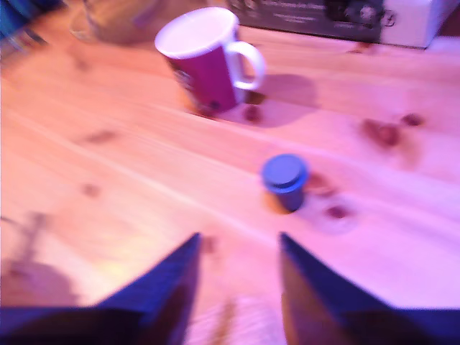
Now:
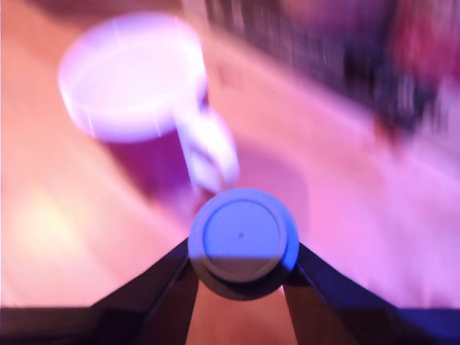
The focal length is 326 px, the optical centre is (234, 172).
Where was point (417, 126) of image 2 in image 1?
[380, 24]
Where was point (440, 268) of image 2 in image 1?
[411, 102]
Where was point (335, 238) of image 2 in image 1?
[337, 105]
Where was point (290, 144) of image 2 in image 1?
[298, 65]
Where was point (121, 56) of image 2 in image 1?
[179, 24]
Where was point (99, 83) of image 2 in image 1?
[170, 39]
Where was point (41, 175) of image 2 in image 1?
[137, 122]
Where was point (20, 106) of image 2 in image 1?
[113, 93]
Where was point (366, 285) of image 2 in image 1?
[361, 122]
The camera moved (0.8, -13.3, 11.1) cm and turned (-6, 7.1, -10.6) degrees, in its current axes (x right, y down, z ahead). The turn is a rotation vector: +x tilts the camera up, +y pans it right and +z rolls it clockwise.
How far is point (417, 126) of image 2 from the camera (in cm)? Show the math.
Same point in image 1: (380, 24)
Lens distortion: small
With the camera's turn undone = (380, 24) rotated by (6, -7.1, 10.6) degrees = (367, 16)
Shift in y = 16 - 126 = -110 px
Pixels from centre = 16 - 172 = -156 px
Depth = (focal length × move down - pixels from centre × move ahead) / shift = (326 × (-13.3) - (-156) × 11.1) / (-110) = (-4335.8 - (-1731.6)) / (-110) = -2604.2 / (-110) = 23.7 cm
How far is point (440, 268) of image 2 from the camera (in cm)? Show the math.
Same point in image 1: (411, 102)
Lens distortion: small
With the camera's turn undone = (411, 102) rotated by (6, -7.1, 10.6) degrees = (377, 100)
Shift in y = 100 - 268 = -168 px
Pixels from centre = 100 - 172 = -72 px
Depth = (focal length × move down - pixels from centre × move ahead) / shift = (326 × (-13.3) - (-72) × 11.1) / (-168) = (-4335.8 - (-799.2)) / (-168) = -3536.6 / (-168) = 21.1 cm
